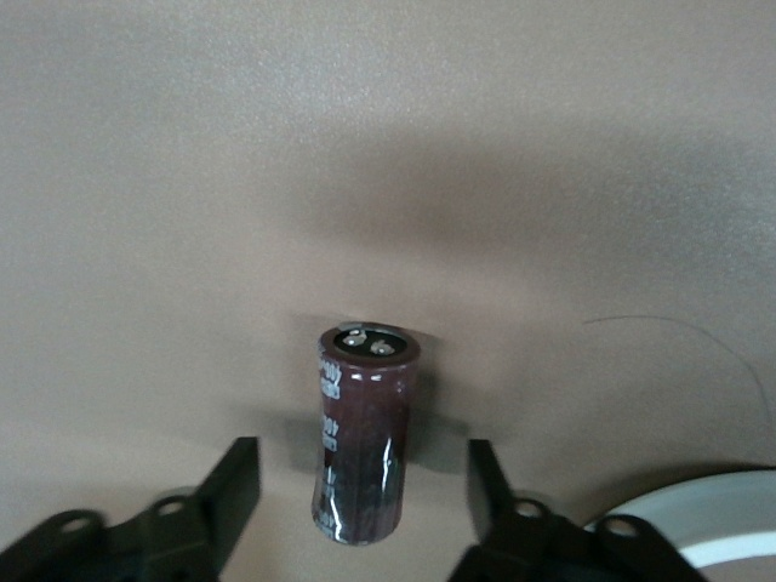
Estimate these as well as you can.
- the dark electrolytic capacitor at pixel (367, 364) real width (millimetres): 25
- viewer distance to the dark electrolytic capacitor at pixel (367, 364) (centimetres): 12.7
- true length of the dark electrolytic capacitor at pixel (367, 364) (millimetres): 67
